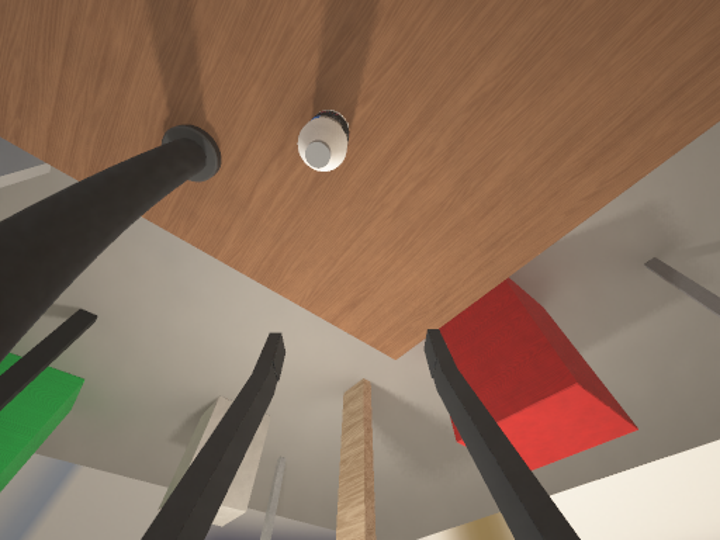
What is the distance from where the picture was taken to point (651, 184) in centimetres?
140.7

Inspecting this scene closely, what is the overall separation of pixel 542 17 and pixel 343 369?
7.022 ft

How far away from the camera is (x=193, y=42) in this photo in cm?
41.8

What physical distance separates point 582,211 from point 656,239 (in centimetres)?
155.3

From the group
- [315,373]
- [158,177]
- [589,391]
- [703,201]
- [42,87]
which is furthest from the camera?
[315,373]

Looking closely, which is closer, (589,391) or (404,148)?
(404,148)

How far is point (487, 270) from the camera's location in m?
0.639

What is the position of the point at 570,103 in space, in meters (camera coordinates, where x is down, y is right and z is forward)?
(-0.264, 0.332, 0.459)

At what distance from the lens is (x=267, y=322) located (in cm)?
192.8

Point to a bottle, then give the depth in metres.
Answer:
[326, 135], 0.358 metres

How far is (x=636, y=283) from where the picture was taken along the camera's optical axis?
5.710ft

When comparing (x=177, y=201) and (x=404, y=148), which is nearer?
(x=404, y=148)

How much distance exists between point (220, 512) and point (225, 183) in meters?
2.455

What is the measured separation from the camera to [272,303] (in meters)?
1.832

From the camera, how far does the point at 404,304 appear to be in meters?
0.694

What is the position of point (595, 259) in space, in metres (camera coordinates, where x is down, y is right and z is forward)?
(-0.060, 1.336, 1.646)

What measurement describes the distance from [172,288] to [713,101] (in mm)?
2184

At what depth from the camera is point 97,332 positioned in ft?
6.507
